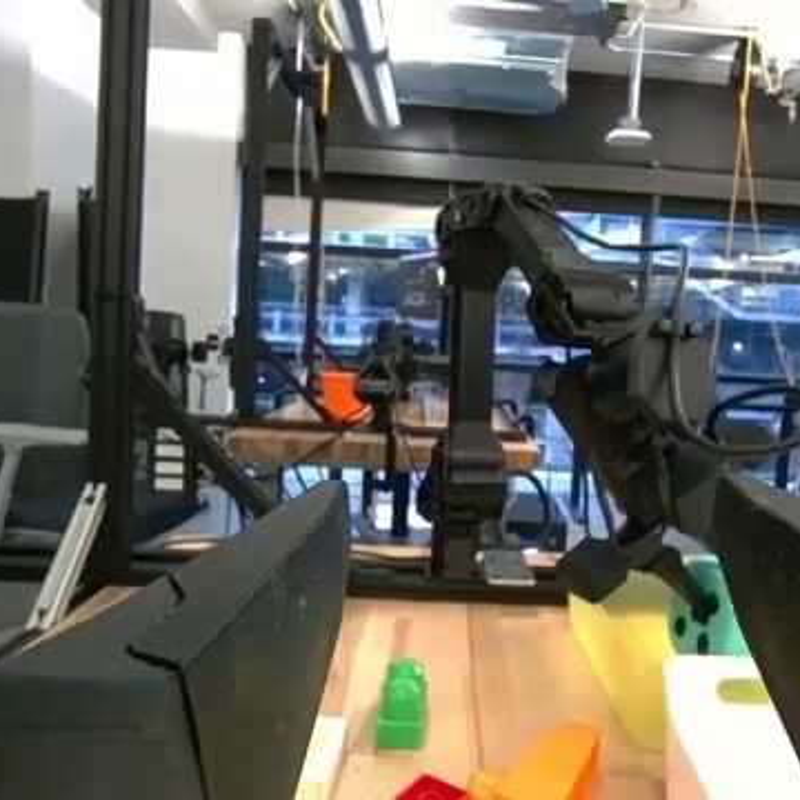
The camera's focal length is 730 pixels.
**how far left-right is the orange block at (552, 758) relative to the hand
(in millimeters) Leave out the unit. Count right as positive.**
32

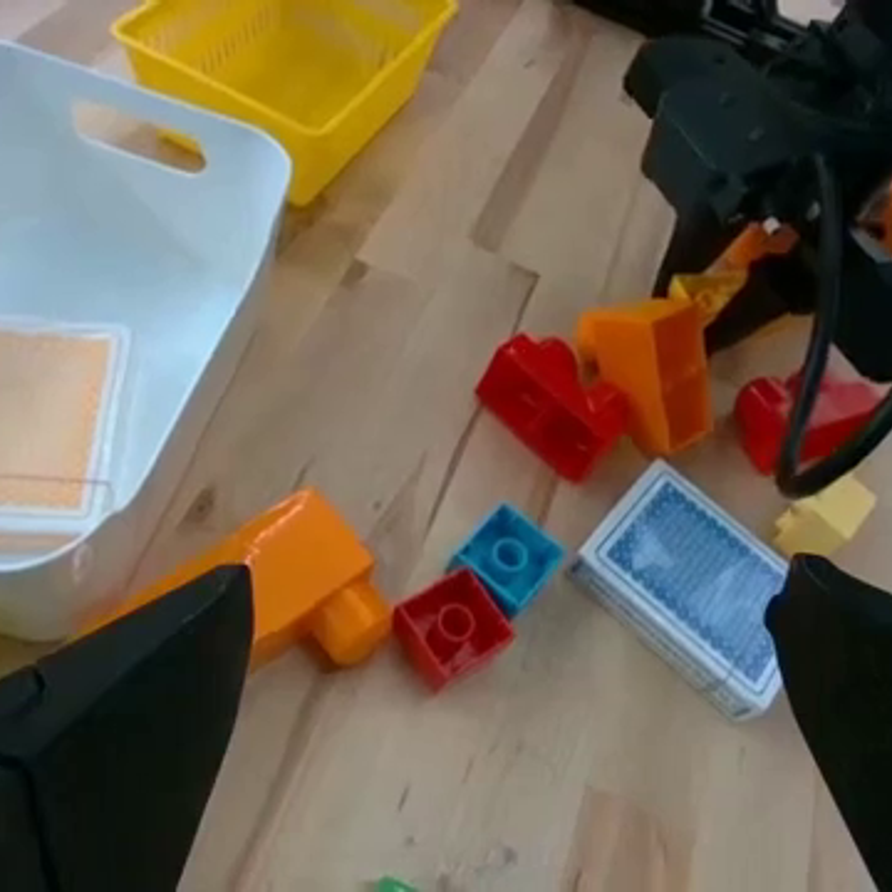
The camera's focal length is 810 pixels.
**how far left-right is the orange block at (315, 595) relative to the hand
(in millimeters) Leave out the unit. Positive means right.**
-53

